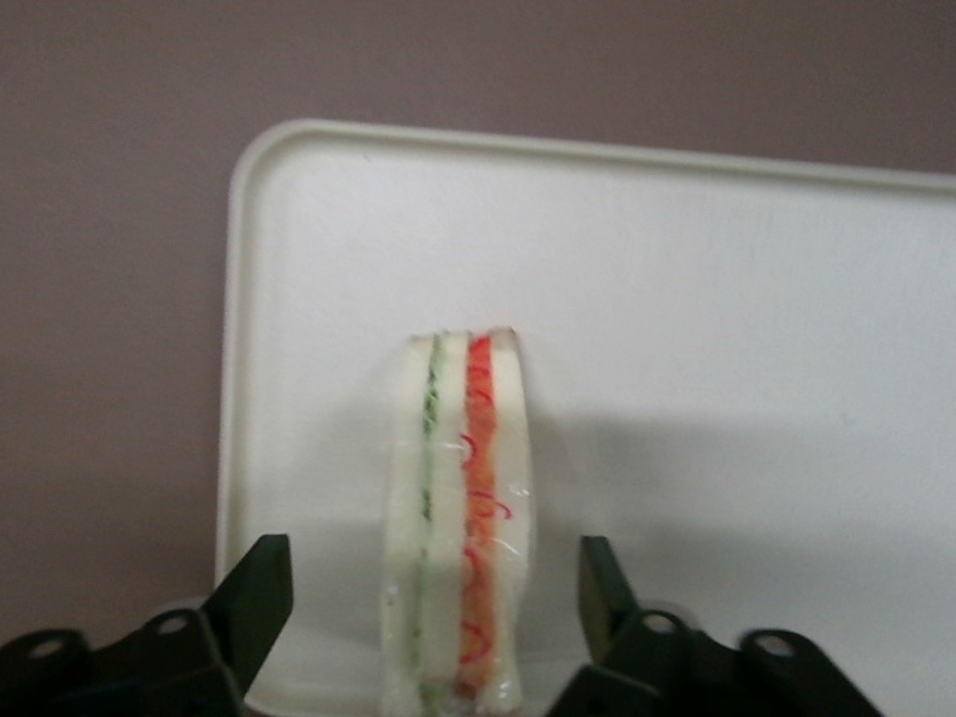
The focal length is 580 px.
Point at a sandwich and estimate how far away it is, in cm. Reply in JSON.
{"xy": [456, 523], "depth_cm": 18.8}
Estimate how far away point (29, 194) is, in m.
0.254
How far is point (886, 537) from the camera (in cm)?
26.5
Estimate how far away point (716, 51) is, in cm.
24.6
